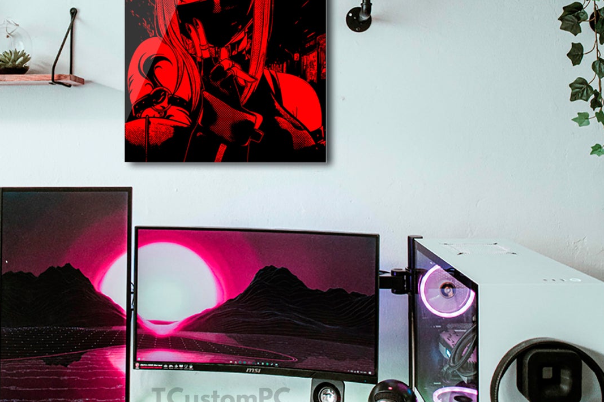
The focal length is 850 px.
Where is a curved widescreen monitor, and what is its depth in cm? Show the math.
Position in the image: (257, 302)
Opposite edges: (136, 293), (378, 308)
Apparent span = √((378 − 136)² + (308 − 293)²) = 242 px
Physical span ≈ 52.0 cm
Distance from the camera = focal length × physical span / apparent span = 850 × 52.0 / 242 = 182.6 cm
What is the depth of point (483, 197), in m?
1.999
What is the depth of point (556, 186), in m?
1.998
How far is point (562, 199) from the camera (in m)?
1.997
